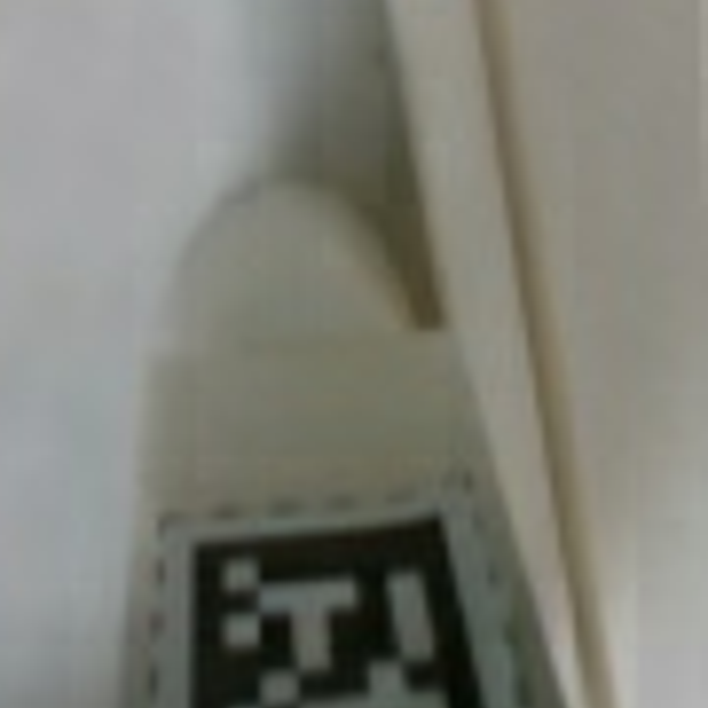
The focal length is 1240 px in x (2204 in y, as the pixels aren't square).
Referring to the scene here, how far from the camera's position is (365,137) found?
14.1 cm

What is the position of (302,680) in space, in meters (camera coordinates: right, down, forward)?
(-0.003, 0.011, 0.077)

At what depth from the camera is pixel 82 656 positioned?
150mm

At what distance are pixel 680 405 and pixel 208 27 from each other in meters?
0.06

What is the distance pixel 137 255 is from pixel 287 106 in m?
0.02

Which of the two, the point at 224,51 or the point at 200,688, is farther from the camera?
the point at 224,51

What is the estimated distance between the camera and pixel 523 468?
125 mm

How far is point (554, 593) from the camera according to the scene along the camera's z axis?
0.13 m

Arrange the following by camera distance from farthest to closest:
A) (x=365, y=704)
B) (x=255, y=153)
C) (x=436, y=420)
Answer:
(x=255, y=153) > (x=436, y=420) > (x=365, y=704)

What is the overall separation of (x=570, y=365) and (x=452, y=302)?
12 millimetres

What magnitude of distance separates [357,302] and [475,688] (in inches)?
2.28

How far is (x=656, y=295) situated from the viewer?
0.12m

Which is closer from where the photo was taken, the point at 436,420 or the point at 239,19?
the point at 436,420

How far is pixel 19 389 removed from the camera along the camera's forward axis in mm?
142

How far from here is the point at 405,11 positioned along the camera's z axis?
4.52 inches

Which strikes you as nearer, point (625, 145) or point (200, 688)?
point (200, 688)

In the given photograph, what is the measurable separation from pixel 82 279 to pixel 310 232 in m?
0.03

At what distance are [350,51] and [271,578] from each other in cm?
6.2

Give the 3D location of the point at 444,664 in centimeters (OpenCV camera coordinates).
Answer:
(0.6, 1.1, 7.8)

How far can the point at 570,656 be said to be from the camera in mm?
130

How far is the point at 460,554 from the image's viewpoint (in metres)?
0.09

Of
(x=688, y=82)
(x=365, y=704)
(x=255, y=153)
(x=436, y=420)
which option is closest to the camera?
(x=365, y=704)

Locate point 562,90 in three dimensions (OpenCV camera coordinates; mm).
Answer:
(19, -14, 118)
